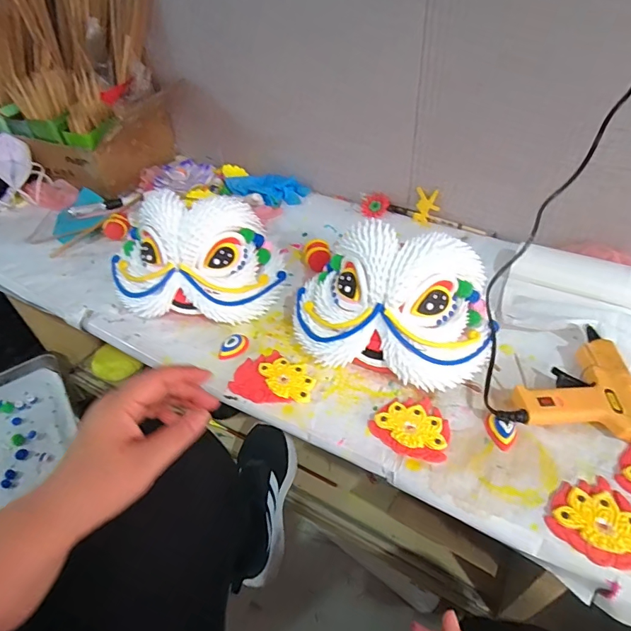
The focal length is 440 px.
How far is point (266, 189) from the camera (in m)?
0.814
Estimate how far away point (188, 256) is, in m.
0.513
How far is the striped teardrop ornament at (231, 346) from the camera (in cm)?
54.9
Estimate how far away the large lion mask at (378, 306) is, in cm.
48.8
